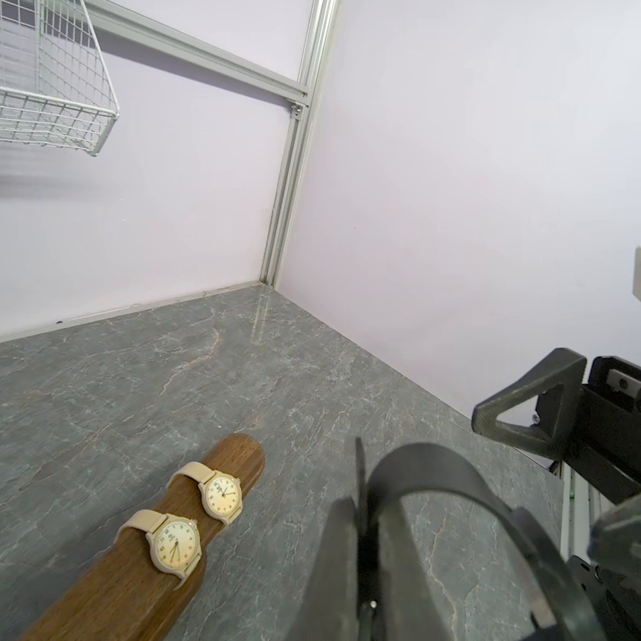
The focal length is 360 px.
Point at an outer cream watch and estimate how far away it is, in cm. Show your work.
Location: (218, 486)
Edges: (186, 464), (240, 511)
Size in pixels = √((240 − 186)² + (511 − 464)²) = 72 px
Actual size ≈ 5.8 cm
Depth = focal length × actual size / size in pixels = 360 × 5.8 / 72 = 29.0 cm
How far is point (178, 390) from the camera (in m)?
0.490
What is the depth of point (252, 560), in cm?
34.2
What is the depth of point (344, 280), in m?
0.806
